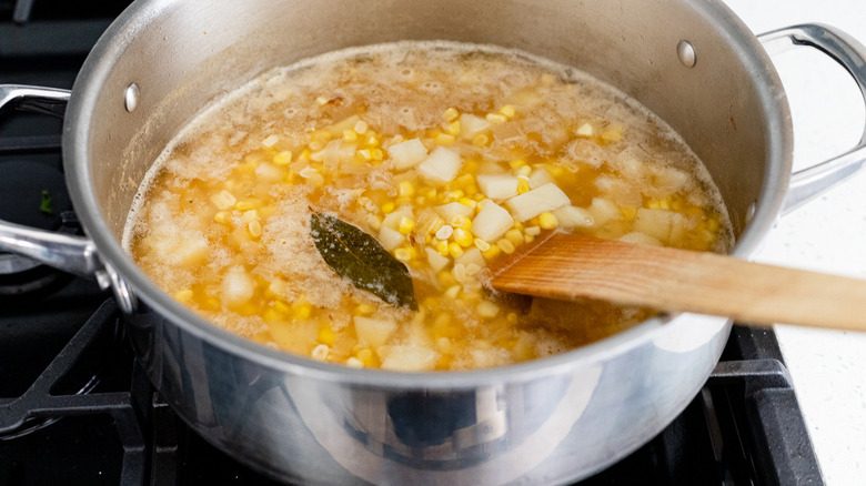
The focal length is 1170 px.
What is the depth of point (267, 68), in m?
0.555
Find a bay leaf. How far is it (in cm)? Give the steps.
Pixel: (362, 260)
Opposite edges: (310, 219), (416, 304)
Size in pixels = sqrt((416 - 310)**2 + (304 - 219)**2) = 136 px
True size ~ 5.5 cm
Depth = focal length * true size / size in pixels = 1170 * 5.5 / 136 = 47.3 cm
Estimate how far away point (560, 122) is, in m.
0.535
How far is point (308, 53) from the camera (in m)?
0.561
